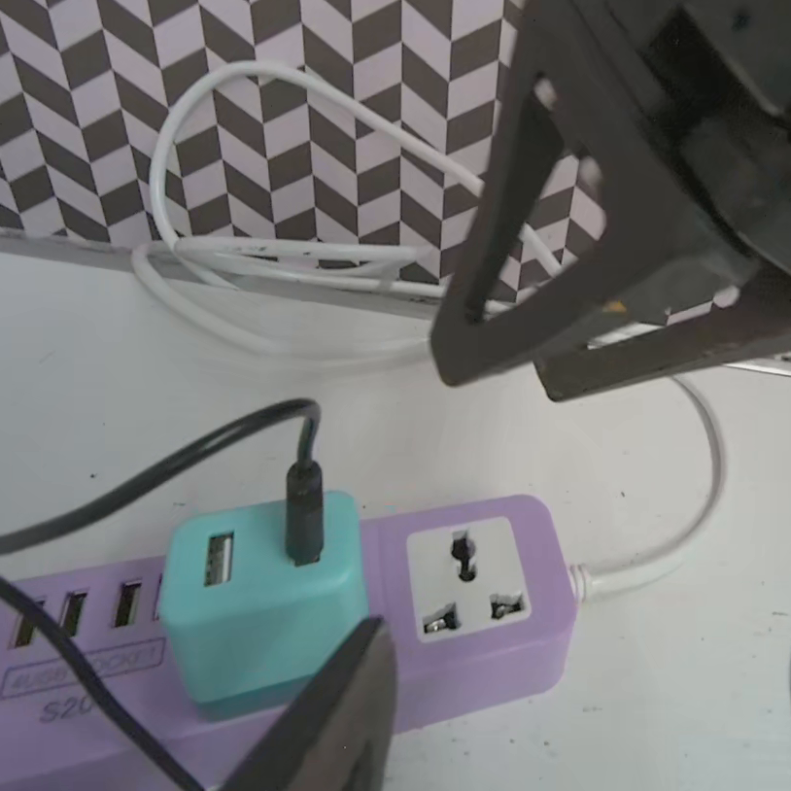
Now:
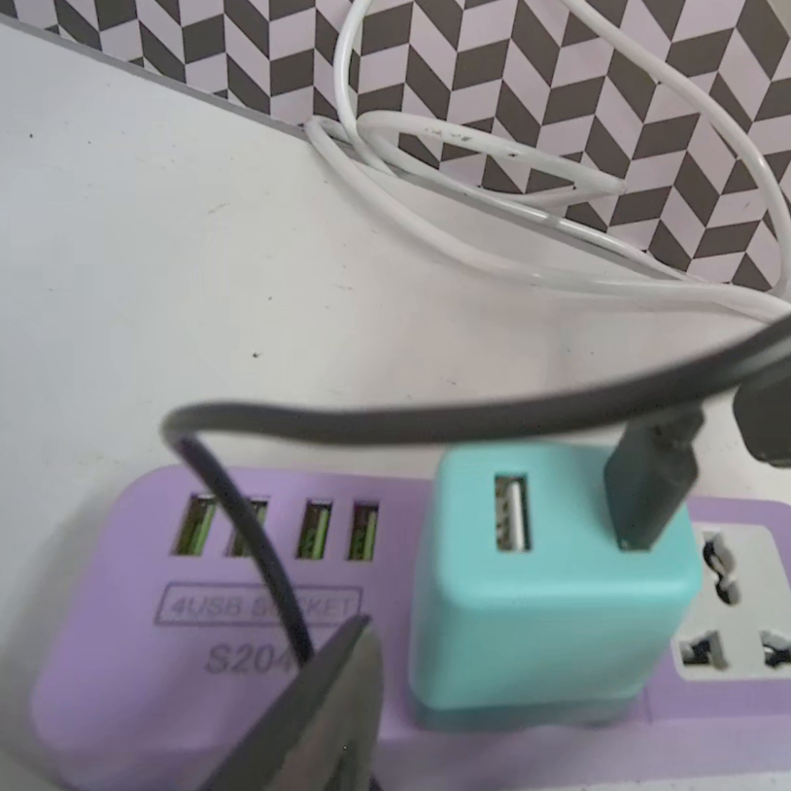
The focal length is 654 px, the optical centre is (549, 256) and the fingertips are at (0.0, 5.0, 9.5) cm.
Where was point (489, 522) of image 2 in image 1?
[201, 570]
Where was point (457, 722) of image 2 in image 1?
[236, 709]
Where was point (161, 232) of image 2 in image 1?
out of view
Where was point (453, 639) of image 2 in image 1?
[186, 655]
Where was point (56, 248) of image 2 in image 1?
out of view
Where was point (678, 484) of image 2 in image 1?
[310, 515]
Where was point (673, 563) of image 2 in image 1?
[336, 564]
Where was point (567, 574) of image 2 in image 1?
[258, 591]
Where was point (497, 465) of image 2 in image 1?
[210, 530]
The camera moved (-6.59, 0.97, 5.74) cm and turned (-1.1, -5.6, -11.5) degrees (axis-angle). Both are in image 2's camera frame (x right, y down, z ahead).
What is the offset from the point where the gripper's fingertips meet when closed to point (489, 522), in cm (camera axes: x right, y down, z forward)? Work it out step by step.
Match in image 1: (201, 570)
Lens distortion: small
Corrected for the turn = (201, 570) rotated by (1.1, 5.6, 11.5) degrees = (231, 475)
Shift in x = 231 − 489 = -258 px
Pixels from centre = 231 − 549 = -318 px
Depth = (focal length × move right − pixels from centre × move ahead) ÷ shift = (654 × (-6.59) − (-318) × 5.74) ÷ (-258) = (-4309.86 − (-1825.32)) ÷ (-258) = -2484.54 ÷ (-258) = 9.6 cm
Right of the camera ≈ -0.9 cm
Down from the camera ≈ 3.7 cm
From the fingertips = (right, down, depth) − fingertips = (-0.9, 3.7, 9.6) − (0.0, 5.0, 9.5) = (-0.9, -1.3, 0.1) cm
If I closed now, would that point be between the fingertips? maybe
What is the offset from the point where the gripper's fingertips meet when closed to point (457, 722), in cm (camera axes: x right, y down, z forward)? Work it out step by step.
Match in image 1: (236, 709)
Lens distortion: small
Corrected for the turn = (236, 709) rotated by (1.1, 5.6, 11.5) degrees = (238, 610)
Shift in x = 238 − 457 = -219 px
Pixels from centre = 238 − 549 = -311 px
Depth = (focal length × move right − pixels from centre × move ahead) ÷ shift = (654 × (-6.59) − (-311) × 5.74) ÷ (-219) = (-4309.86 − (-1785.14)) ÷ (-219) = -2524.72 ÷ (-219) = 11.5 cm
Right of the camera ≈ -1.7 cm
Down from the camera ≈ 7.7 cm
From the fingertips = (right, down, depth) − fingertips = (-1.7, 7.7, 11.5) − (0.0, 5.0, 9.5) = (-1.7, 2.7, 2.0) cm
If I closed now, would that point be between the fingertips? no
